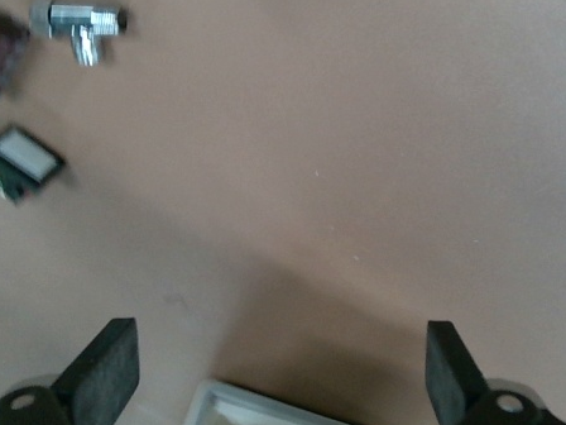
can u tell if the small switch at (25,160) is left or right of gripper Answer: I'm going with left.
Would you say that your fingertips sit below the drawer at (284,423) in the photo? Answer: Nope.
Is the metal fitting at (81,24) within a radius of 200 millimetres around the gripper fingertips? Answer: Nope.
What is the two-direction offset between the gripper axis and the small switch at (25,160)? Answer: Shift 20.9 centimetres to the left and 4.5 centimetres up.
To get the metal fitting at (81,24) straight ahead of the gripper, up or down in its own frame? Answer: Go up.
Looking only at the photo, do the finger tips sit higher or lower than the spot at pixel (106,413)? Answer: The finger tips are higher in the photo.
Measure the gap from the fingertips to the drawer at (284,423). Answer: 39.7 centimetres from the fingertips.
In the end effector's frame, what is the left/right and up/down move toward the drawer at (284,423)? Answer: To line the gripper up with the drawer at (284,423) in its own frame, it should move 1.9 centimetres to the left and 23.6 centimetres down.
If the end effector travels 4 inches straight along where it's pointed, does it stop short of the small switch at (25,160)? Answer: Yep.
